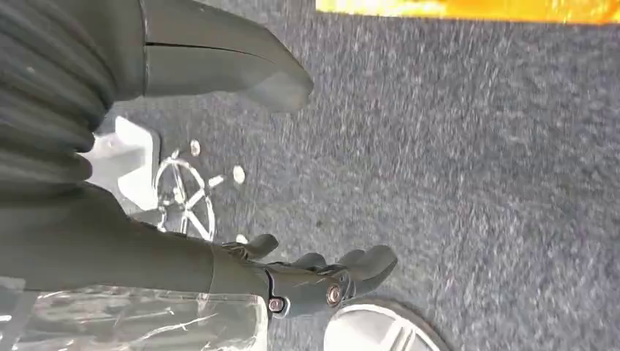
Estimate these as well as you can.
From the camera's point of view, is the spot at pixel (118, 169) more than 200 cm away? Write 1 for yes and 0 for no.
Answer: 0
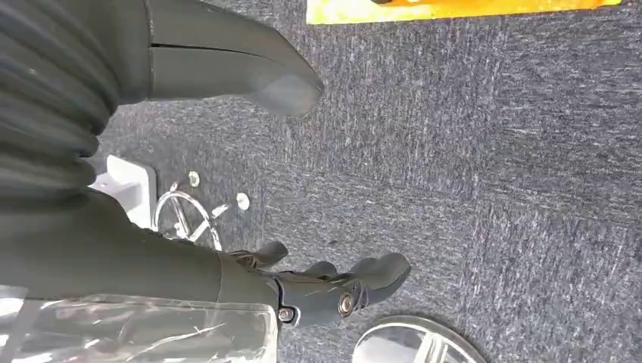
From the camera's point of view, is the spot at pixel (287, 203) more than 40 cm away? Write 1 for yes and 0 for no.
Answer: 1
